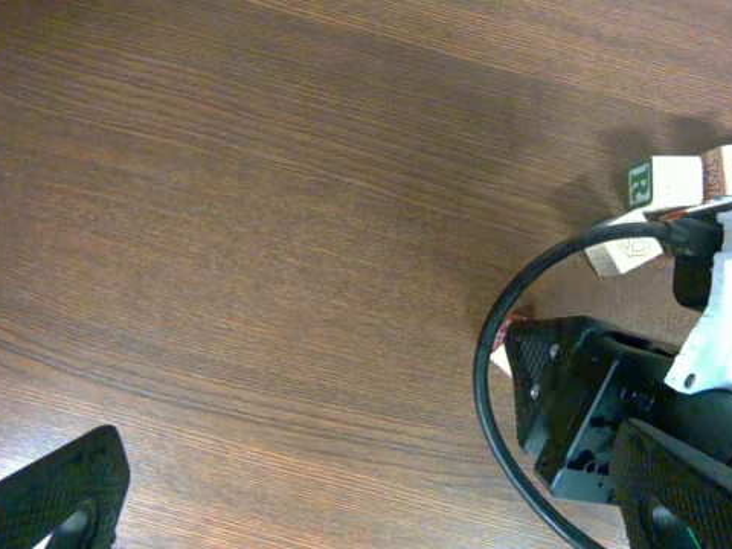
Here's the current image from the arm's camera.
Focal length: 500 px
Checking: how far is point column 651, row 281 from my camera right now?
The camera is 32.3 cm from point column 651, row 281.
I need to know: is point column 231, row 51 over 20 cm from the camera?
yes
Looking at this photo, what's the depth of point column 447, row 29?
The camera is 33.2 cm from point column 447, row 29.
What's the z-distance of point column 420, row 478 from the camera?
31.5 cm or so.
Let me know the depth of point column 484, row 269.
Approximately 32.3 cm.
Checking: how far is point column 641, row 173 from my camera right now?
30.6 cm or so.
